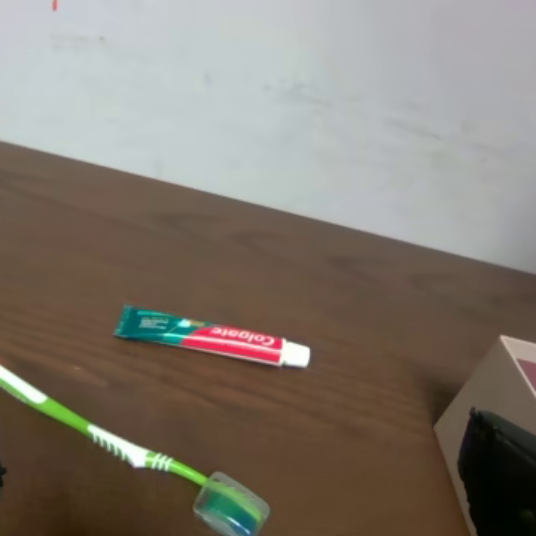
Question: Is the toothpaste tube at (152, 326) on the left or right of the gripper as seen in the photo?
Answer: left

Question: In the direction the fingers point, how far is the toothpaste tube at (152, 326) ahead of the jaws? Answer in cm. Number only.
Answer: 23.5

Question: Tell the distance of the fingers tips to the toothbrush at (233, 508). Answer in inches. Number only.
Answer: 7.1

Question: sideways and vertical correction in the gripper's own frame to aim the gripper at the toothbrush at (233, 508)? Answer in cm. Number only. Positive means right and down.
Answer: 0.7, 15.1

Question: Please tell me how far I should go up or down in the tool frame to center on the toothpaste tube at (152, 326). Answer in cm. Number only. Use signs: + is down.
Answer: 12.6

